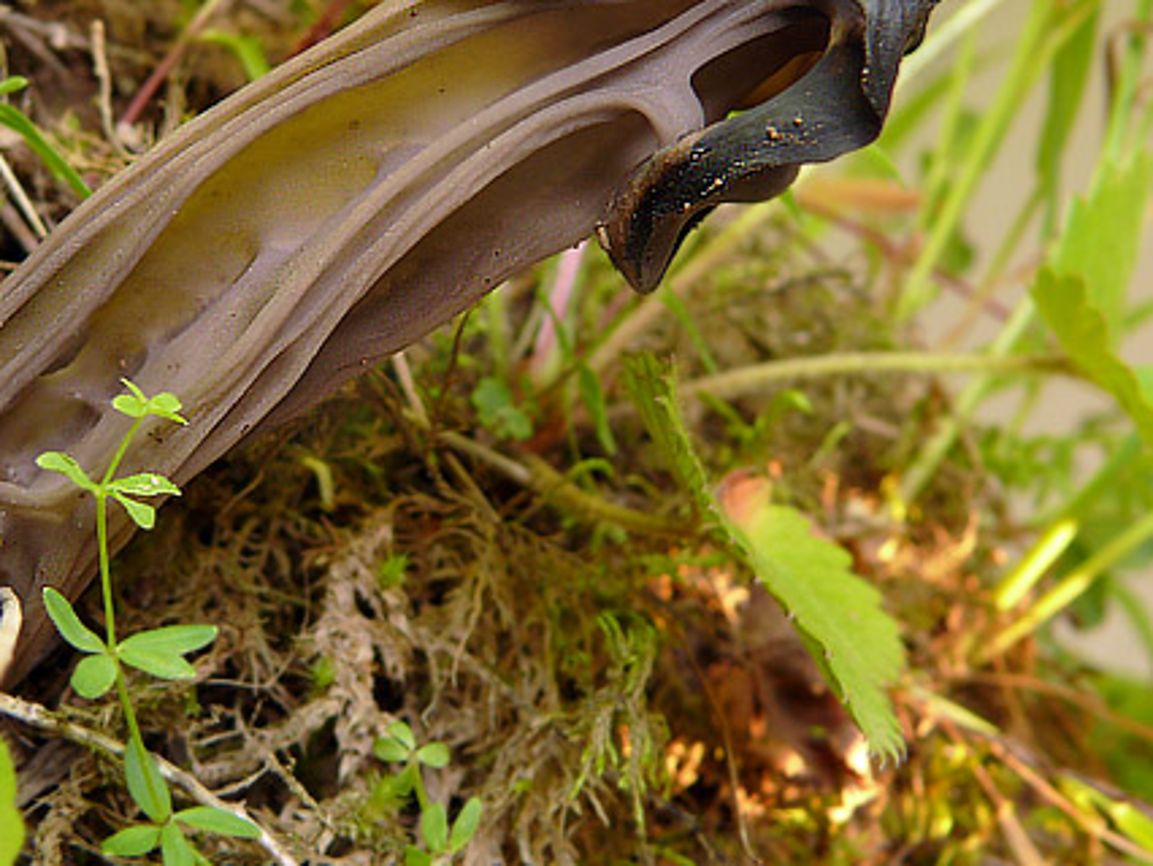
Quick question, how long is the green foliage located at (139,650) (centimetres)? Number only.
=> 3.7
Sanity check: how long is the broad green leaf located at (791,572) really (centimetres)? Number only.
=> 4.5
Estimate how far from the lens the broad green leaf located at (791,572) is. I need it in centimetres. Number only.
=> 16.1
